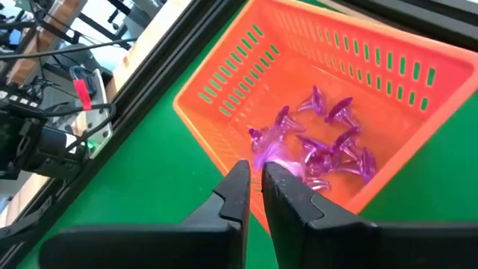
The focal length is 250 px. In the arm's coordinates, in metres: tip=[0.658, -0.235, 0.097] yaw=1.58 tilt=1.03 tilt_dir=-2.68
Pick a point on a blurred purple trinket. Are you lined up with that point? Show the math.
Blurred purple trinket: pixel (270, 155)
Going straight down, the gripper lands at: (317, 206)
Offset right in the image ≈ -0.030 m
Offset up in the image ≈ 0.042 m
Image right, in the arm's axes = (cos(yaw), sin(yaw)) = (cos(1.58), sin(1.58)) = (-0.009, 1.000)
Image up, in the arm's axes = (-sin(yaw), cos(yaw)) = (-1.000, -0.009)
Move = offset right * image right + offset up * image up = -0.030 * (-0.009, 1.000) + 0.042 * (-1.000, -0.009) = (-0.042, -0.030) m
Target = tip + move = (0.658, -0.235) + (-0.042, -0.030) = (0.616, -0.265) m
Length of the move = sqrt((-0.042)^2 + (-0.030)^2) = 0.052 m
Lined up (within 0.02 m)? 0.052 >= 0.02, so no
